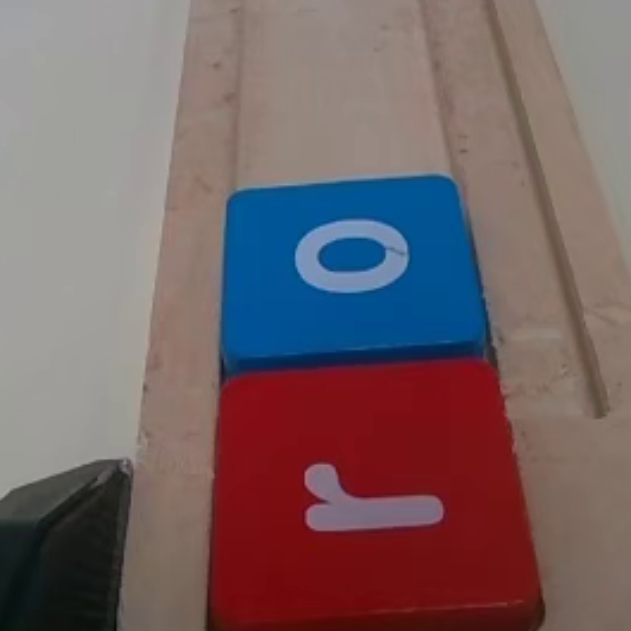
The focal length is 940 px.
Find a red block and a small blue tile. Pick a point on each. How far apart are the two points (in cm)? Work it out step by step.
Red block: at (370, 505), depth ≈ 9.0 cm
Small blue tile: at (353, 267), depth ≈ 11.0 cm
Difference across the image ≈ 2.6 cm
Depth difference = 11.0 - 9.0 = 2.0 cm
Total distance = sqrt(difference across the image^2 + depth difference^2) = sqrt(2.6^2 + 2.0^2) = 3.3 cm
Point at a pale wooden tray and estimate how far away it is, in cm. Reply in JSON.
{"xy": [365, 34], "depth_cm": 15.3}
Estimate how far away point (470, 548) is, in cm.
8.6
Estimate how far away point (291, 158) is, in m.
0.134
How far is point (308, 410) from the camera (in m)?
0.098
